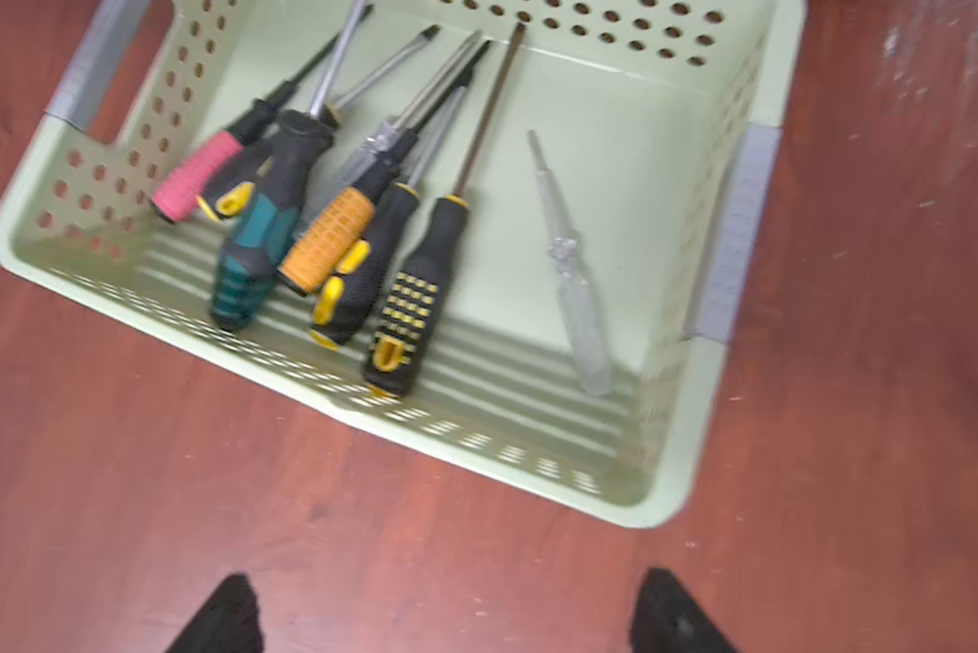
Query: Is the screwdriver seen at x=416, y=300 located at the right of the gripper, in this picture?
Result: no
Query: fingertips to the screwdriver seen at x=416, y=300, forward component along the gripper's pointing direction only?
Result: roughly 19.3 cm
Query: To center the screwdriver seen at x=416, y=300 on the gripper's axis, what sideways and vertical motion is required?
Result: left by 2.2 cm, down by 6.3 cm
